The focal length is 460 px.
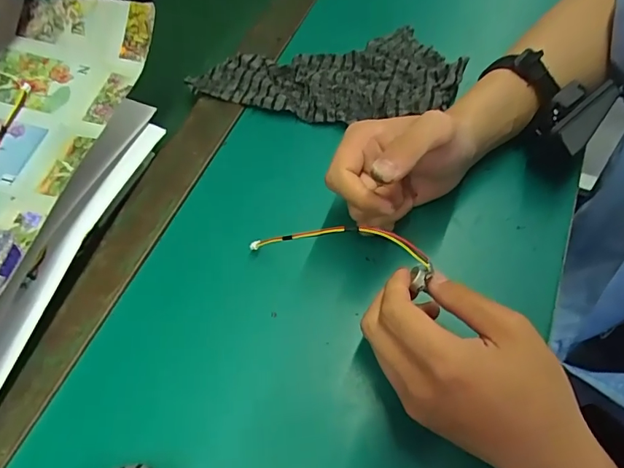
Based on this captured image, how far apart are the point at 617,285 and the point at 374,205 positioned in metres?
0.163

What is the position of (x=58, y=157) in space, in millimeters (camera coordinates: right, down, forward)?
(-182, -55, 332)

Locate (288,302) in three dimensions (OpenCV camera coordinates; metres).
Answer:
(-0.019, 0.055, 0.365)

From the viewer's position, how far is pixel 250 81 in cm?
45.0

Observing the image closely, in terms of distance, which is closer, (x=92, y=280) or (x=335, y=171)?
(x=335, y=171)

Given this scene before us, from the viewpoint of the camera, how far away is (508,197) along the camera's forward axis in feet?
1.252

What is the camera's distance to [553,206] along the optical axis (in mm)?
373

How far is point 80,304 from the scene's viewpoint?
347 mm

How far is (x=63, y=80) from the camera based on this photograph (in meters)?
0.368

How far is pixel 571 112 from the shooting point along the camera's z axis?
0.349 m

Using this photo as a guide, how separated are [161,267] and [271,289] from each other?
87 millimetres

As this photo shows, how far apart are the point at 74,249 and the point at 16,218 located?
0.179 feet

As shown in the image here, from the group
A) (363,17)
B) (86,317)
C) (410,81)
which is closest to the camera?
(86,317)

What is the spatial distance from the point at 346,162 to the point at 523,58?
17.4 cm

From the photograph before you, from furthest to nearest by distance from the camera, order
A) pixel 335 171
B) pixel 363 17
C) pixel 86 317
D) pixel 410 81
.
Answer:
pixel 363 17, pixel 410 81, pixel 86 317, pixel 335 171

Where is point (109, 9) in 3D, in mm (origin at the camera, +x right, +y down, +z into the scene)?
(-168, -187, 384)

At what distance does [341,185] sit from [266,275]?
10.8cm

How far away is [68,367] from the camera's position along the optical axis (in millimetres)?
325

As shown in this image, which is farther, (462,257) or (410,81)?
(410,81)

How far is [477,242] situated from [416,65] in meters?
0.186

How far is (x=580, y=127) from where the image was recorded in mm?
349

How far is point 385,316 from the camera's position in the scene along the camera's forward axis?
0.855ft

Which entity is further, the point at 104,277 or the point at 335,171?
the point at 104,277
